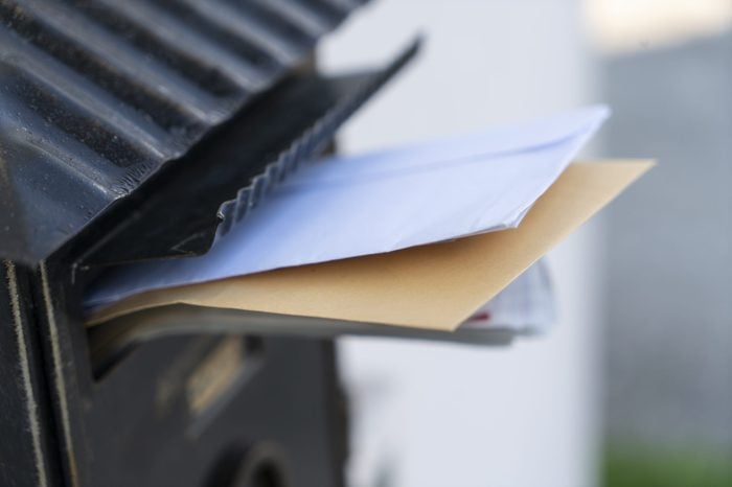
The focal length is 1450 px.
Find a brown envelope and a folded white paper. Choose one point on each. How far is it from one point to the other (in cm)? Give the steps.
Brown envelope: pixel (410, 270), depth ≈ 46.0 cm
Folded white paper: pixel (379, 203), depth ≈ 49.6 cm
Difference in the image plane ≈ 2.4 cm
Depth difference = 49.6 - 46.0 = 3.6 cm
Distance = √(difference in the image plane² + depth difference²) = √(2.4² + 3.6²) = 4.3 cm
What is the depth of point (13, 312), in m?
0.447
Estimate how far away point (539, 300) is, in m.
0.528
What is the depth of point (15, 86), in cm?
44.4
